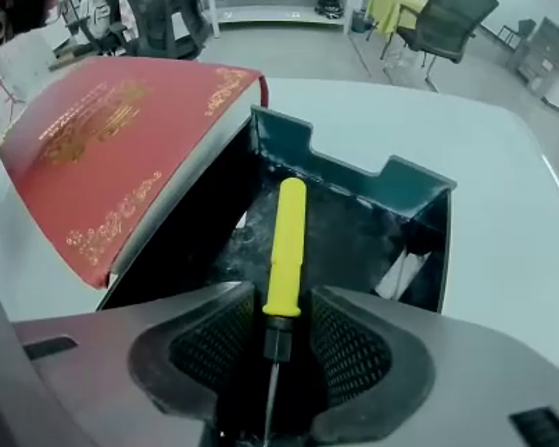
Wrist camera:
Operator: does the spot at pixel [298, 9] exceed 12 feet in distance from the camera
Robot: No
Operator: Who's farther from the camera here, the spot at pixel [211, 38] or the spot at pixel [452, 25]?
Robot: The spot at pixel [211, 38]
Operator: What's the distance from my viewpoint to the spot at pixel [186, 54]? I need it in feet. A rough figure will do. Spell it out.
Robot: Three feet
